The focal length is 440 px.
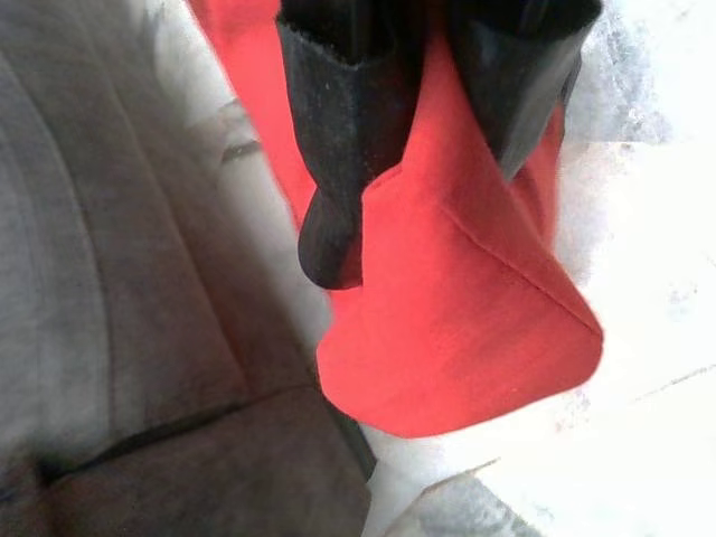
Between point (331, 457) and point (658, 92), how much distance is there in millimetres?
566

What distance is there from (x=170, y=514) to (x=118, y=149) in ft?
1.252

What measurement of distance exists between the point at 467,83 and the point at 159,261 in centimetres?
44.2

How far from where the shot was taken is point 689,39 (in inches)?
18.90

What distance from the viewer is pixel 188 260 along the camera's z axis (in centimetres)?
48.3

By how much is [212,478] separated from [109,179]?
31.3 cm

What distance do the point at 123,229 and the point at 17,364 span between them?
154 mm

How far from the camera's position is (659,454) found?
50.0 centimetres

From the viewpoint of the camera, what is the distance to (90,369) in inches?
13.04

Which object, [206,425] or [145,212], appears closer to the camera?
[206,425]

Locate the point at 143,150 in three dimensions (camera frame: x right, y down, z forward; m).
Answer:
(-0.268, -0.150, 0.540)

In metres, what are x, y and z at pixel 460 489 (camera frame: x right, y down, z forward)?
(0.134, 0.293, 0.590)

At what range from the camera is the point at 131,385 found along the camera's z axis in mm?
342

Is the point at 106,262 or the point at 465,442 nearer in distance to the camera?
the point at 106,262

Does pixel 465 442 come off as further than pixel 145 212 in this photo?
Yes

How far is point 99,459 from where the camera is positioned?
1.024 feet

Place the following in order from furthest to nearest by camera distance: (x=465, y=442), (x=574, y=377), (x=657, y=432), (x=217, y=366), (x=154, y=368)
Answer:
(x=465, y=442) → (x=657, y=432) → (x=217, y=366) → (x=154, y=368) → (x=574, y=377)

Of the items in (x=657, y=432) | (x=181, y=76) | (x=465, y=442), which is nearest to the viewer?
(x=657, y=432)

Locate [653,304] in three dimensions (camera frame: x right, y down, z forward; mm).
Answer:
(336, 38, 501)

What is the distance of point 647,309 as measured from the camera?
19.86 inches

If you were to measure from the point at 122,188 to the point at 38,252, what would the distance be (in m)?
0.125

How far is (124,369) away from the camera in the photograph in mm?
345

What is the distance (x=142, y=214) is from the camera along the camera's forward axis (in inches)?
18.16
